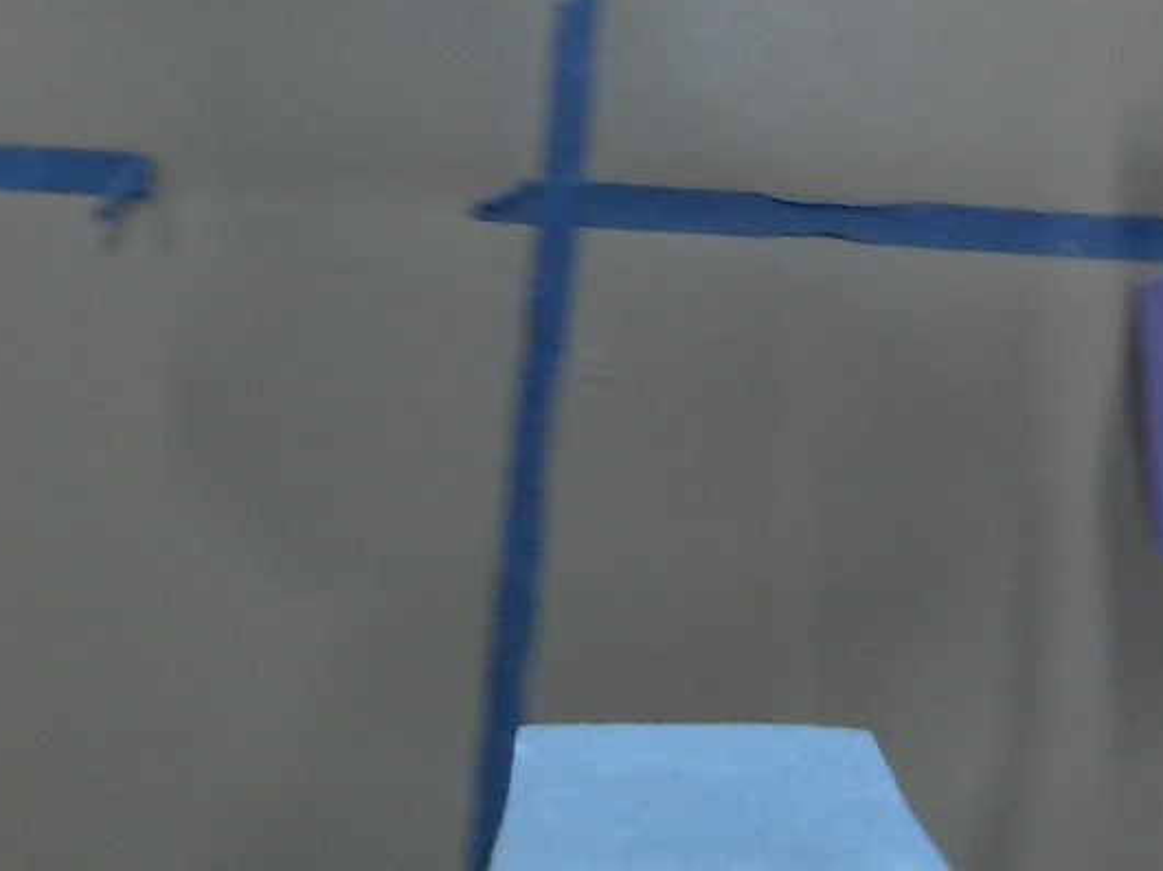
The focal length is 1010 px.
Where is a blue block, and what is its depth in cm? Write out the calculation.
Location: (604, 795)
Edge pixels: (510, 797), (900, 797)
Size in pixels = 900 - 510 = 390 px
Actual size ≈ 5.5 cm
Depth = focal length × actual size / size in pixels = 1010 × 5.5 / 390 = 14.2 cm
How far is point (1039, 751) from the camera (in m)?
0.22
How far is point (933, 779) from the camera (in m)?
0.22
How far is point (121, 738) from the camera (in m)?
0.22
